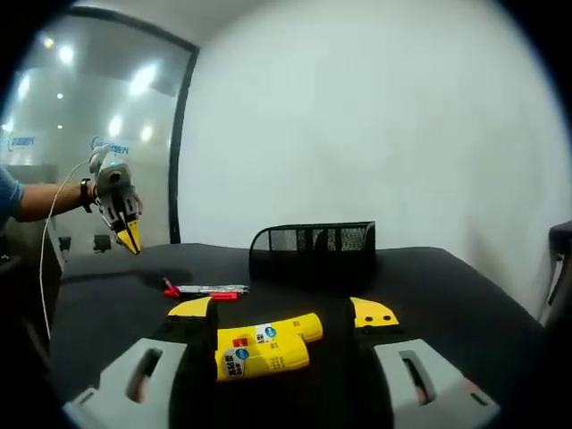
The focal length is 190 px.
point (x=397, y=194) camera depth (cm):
49.0
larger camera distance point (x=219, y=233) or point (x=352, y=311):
point (x=219, y=233)
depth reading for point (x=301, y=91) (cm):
62.8
